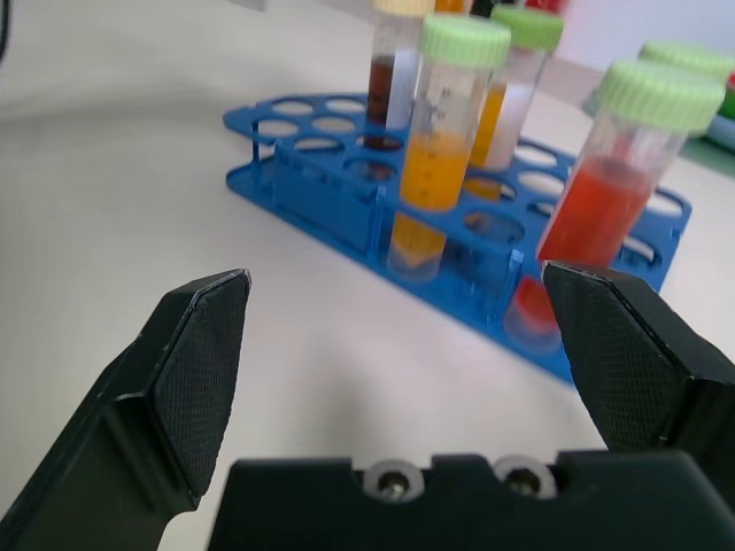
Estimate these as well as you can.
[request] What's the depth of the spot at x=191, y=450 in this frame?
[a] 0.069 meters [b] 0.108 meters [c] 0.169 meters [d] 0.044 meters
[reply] [a] 0.069 meters
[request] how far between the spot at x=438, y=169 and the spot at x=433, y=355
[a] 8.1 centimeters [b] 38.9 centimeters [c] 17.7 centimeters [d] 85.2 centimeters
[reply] [a] 8.1 centimeters
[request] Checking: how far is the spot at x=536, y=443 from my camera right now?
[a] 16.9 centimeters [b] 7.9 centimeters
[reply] [a] 16.9 centimeters
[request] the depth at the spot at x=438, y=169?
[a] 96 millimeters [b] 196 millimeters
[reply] [b] 196 millimeters
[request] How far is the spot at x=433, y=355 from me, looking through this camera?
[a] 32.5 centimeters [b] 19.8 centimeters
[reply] [b] 19.8 centimeters
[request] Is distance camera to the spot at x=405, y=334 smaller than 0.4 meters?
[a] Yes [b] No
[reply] [a] Yes
